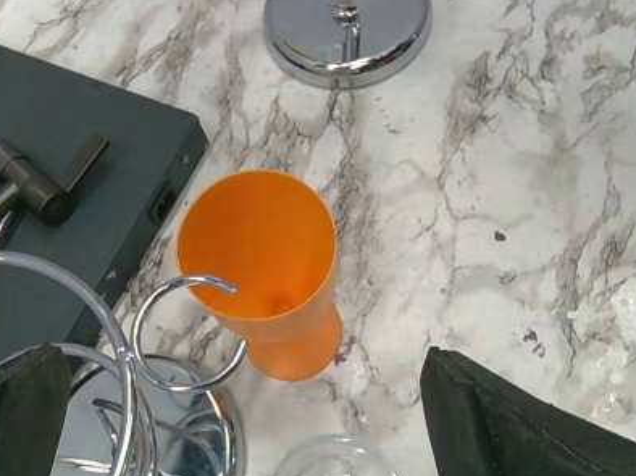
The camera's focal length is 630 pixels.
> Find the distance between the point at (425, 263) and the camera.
48.5 centimeters.
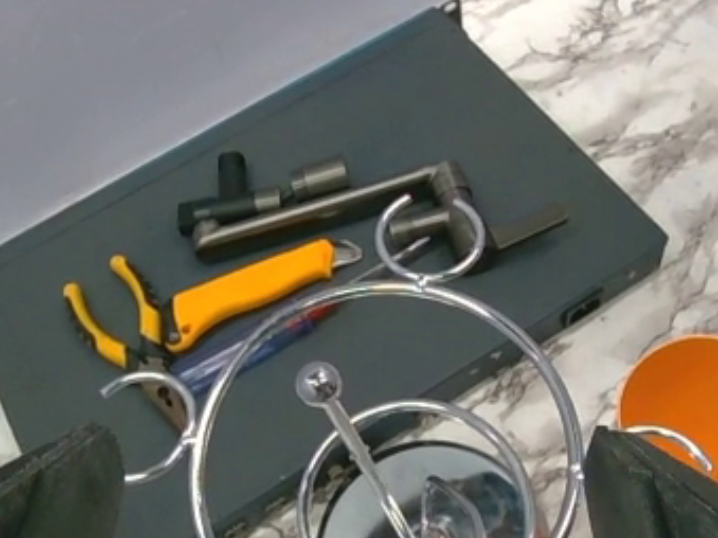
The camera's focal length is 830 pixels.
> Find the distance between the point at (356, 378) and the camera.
53.6 centimeters.
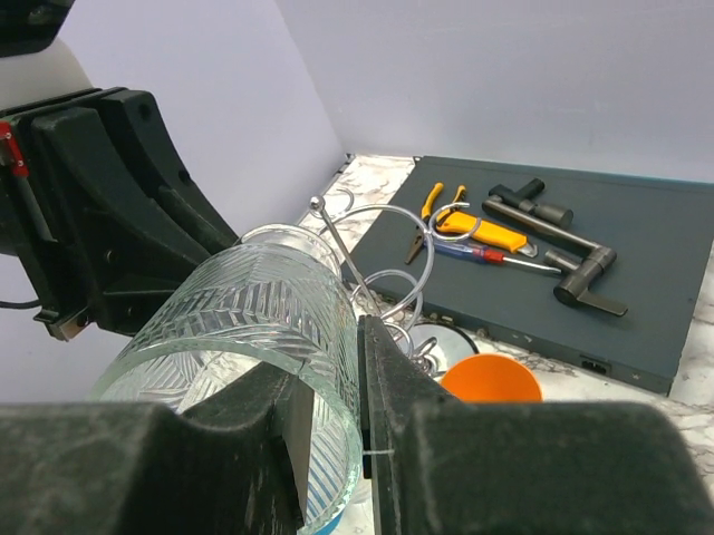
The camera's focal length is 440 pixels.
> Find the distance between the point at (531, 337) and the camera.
50.3 centimeters.
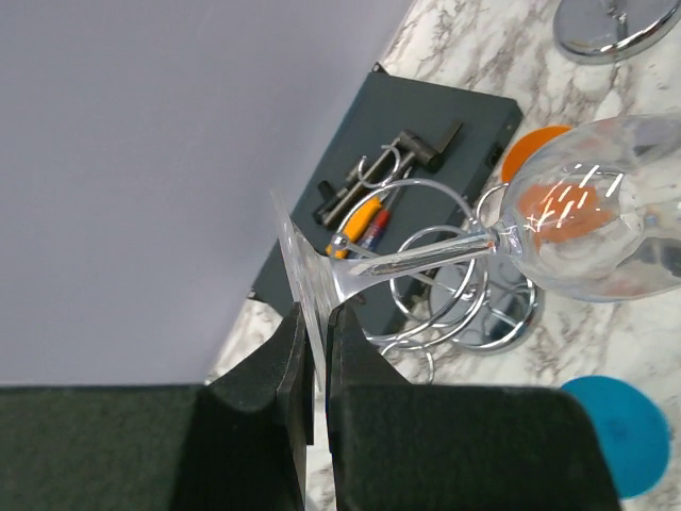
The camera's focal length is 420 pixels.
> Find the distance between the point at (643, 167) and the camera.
13.0 centimeters.
